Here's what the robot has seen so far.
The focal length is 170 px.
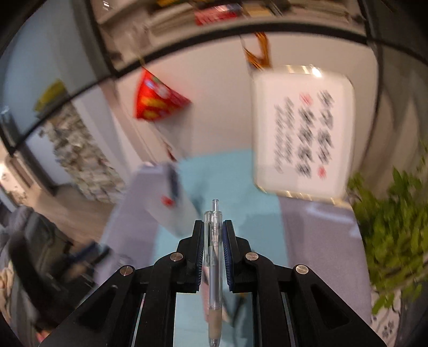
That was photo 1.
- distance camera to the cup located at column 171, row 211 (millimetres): 245
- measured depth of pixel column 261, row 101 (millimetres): 264
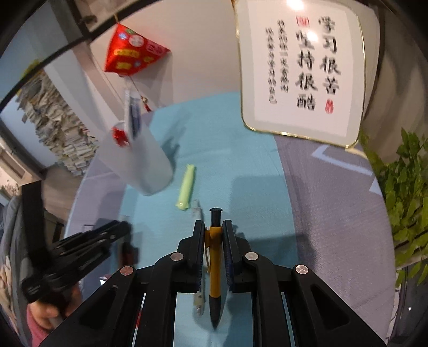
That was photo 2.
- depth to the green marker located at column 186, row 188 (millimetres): 214
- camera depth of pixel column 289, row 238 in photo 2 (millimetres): 157
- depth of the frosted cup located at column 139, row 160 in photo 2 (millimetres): 181
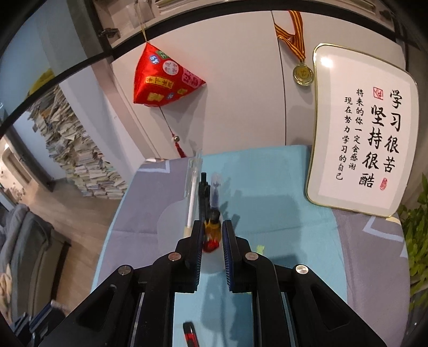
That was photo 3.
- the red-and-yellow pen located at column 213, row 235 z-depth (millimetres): 123
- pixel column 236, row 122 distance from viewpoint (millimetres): 514
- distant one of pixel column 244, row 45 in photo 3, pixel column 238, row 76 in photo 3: pixel column 238, row 76 in photo 3
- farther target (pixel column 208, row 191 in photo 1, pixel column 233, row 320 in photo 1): pixel column 208, row 191 in photo 1
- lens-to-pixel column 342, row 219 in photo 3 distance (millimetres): 192
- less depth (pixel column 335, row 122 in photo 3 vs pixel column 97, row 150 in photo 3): pixel column 335, row 122 in photo 3
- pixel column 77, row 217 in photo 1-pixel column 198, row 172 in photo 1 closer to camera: pixel column 198, row 172 in photo 1
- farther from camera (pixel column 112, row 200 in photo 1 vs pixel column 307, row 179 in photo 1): pixel column 112, row 200 in photo 1
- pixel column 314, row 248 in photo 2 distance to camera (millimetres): 142
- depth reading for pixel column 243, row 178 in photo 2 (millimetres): 211
